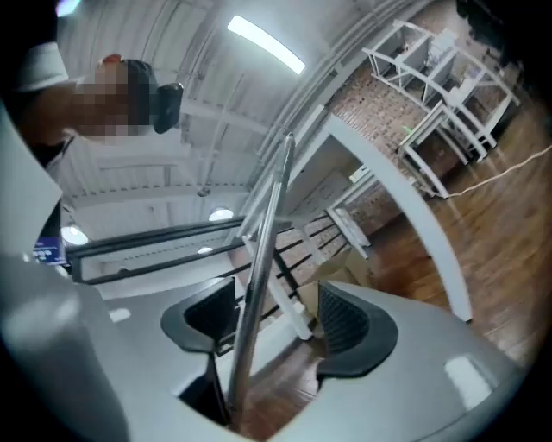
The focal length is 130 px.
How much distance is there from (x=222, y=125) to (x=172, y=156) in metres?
1.039

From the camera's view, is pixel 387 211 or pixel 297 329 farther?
pixel 387 211

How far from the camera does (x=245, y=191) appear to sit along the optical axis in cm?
369.1

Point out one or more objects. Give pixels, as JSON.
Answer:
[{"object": "handle", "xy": [259, 259]}]

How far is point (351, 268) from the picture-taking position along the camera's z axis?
1.685 ft

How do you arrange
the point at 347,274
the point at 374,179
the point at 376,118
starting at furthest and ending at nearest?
the point at 376,118 → the point at 374,179 → the point at 347,274

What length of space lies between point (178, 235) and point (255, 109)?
252.8 cm

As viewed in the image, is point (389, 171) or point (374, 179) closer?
point (389, 171)

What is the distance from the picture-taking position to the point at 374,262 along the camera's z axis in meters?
0.978

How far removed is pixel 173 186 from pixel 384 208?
402.2cm

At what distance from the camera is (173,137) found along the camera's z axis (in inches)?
56.68

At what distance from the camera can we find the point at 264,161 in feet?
9.166

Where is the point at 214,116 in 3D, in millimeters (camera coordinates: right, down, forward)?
(-932, -1530, 1559)

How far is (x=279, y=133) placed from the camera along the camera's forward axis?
7.593ft

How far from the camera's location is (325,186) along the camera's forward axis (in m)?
0.710

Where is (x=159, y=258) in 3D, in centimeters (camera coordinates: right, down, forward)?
(-478.3, 163.2, 413.9)

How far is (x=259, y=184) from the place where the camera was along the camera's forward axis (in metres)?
3.360

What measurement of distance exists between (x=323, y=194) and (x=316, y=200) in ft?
0.195
